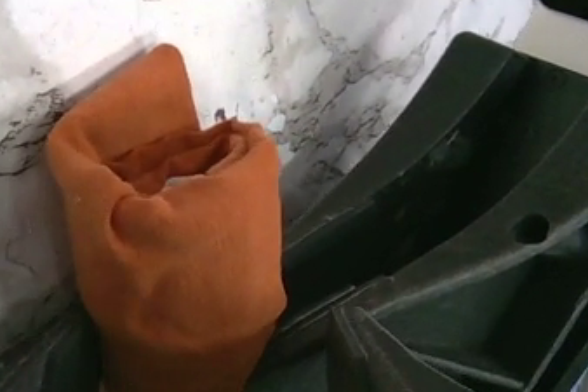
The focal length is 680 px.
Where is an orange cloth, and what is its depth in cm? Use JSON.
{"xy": [176, 262], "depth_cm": 12.6}
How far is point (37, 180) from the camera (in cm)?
13.5
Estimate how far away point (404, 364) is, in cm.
10.4
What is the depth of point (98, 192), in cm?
12.2
